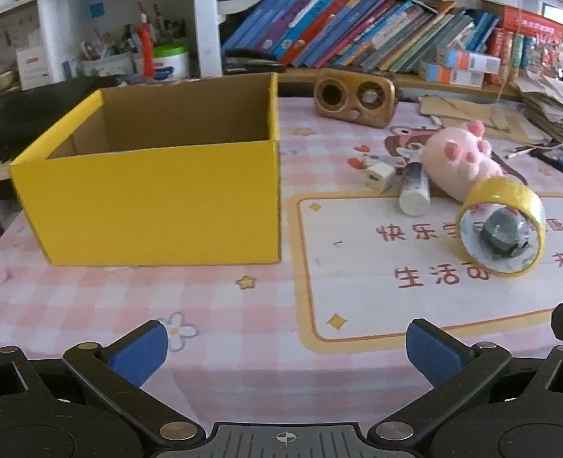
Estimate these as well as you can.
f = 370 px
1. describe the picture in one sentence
A two-fingered gripper with blue pads faces a desk with an open yellow box, a pink plush toy, a roll of tape and a white tube, with a row of books behind.
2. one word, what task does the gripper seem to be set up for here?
Sorting
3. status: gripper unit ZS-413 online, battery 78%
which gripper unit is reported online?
Gripper unit ZS-413 is online.
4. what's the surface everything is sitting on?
A desk or table covered with a pink and white checked cloth.
5. Find the distance between the yellow tape roll at pixel (502, 231) and the white tube at pixel (414, 189). In cm, please. No need to be exact.
10 cm
